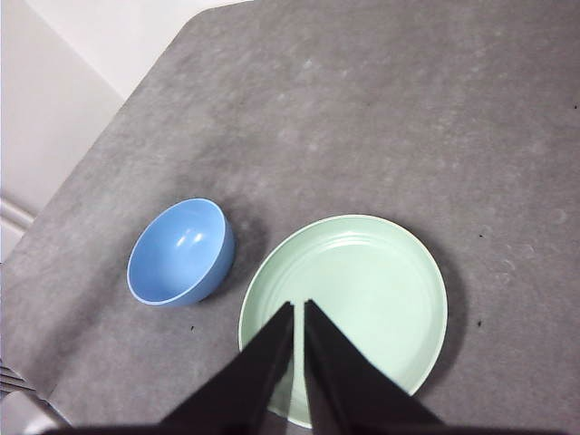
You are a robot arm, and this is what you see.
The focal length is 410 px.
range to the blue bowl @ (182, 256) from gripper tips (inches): 16.8
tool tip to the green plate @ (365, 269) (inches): 11.5
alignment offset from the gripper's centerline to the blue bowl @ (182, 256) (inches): 5.8 left; 6.5 down
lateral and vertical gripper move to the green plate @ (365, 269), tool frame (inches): 2.7 right; 4.9 down
